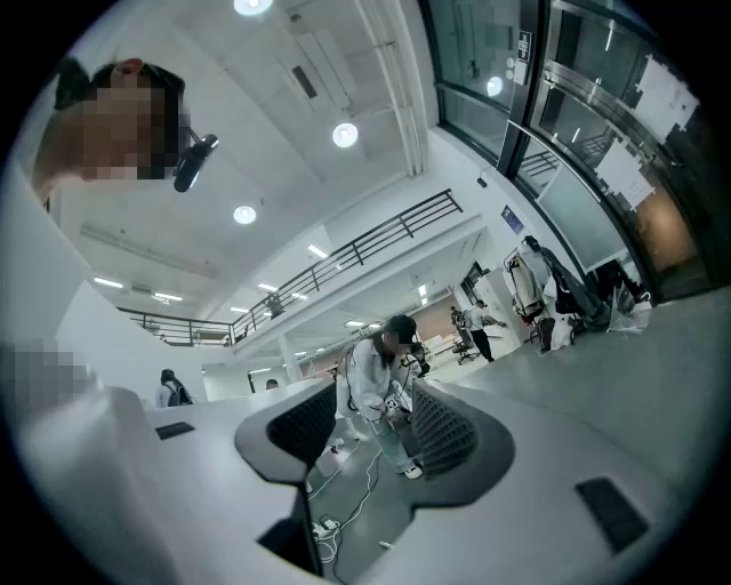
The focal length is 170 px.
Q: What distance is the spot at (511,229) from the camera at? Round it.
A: About 230 centimeters
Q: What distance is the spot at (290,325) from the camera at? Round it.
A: About 403 centimeters
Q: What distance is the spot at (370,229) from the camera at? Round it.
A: About 398 centimeters
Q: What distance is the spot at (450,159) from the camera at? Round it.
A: About 276 centimeters
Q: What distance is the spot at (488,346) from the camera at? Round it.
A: About 327 centimeters
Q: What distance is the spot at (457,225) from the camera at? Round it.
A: About 312 centimeters
